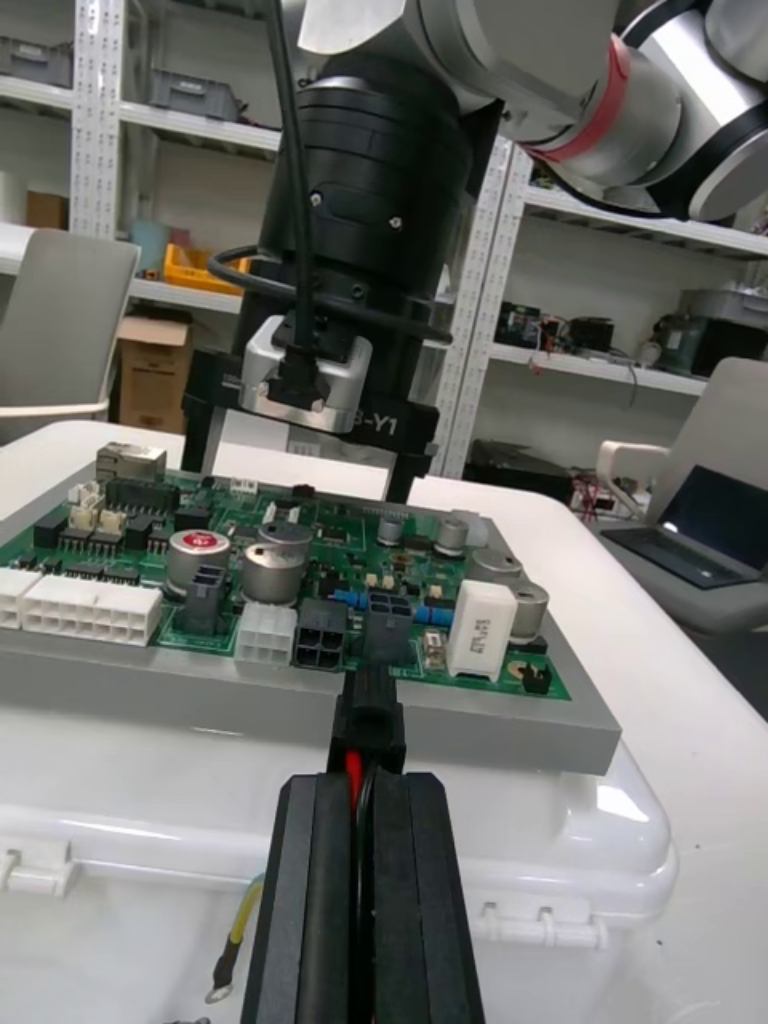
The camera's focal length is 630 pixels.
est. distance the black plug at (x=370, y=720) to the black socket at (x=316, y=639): 0.05 m
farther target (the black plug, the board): The board
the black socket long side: 0.02 m
